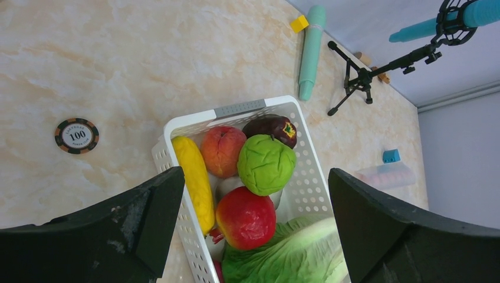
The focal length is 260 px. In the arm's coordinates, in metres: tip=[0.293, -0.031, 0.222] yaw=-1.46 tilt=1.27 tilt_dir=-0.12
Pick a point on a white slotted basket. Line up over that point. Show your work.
White slotted basket: at (306, 197)
Spot straight below the gripper: (152, 201)
Gap right in the picture ~ 0.223 m
Gap up in the picture ~ 0.016 m
Picture right, in the arm's axes = (cos(yaw), sin(yaw)) = (cos(-1.46), sin(-1.46)) = (0.111, -0.994)
Picture up, in the arm's axes = (-sin(yaw), cos(yaw)) = (0.994, 0.111)
Move = gap right * picture right + gap up * picture up = 0.223 * (0.111, -0.994) + 0.016 * (0.994, 0.111) = (0.041, -0.220) m
New position = tip + move = (0.293, -0.031) + (0.041, -0.220) = (0.334, -0.251) m
Distance to move = sqrt(0.041**2 + (-0.220)**2) = 0.224 m
Already lined up (within 0.02 m)? 0.224 >= 0.02, so no
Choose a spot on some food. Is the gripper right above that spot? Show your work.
Food: at (224, 138)
Spot straight below the gripper: (152, 201)
Gap right in the picture ~ 0.061 m
Gap up in the picture ~ 0.076 m
Picture right, in the arm's axes = (cos(yaw), sin(yaw)) = (cos(-1.46), sin(-1.46)) = (0.111, -0.994)
Picture up, in the arm's axes = (-sin(yaw), cos(yaw)) = (0.994, 0.111)
Move = gap right * picture right + gap up * picture up = 0.061 * (0.111, -0.994) + 0.076 * (0.994, 0.111) = (0.082, -0.052) m
New position = tip + move = (0.293, -0.031) + (0.082, -0.052) = (0.375, -0.083) m
Distance to move = sqrt(0.082**2 + (-0.052)**2) = 0.097 m
Lined up (within 0.02 m)? 0.097 >= 0.02, so no
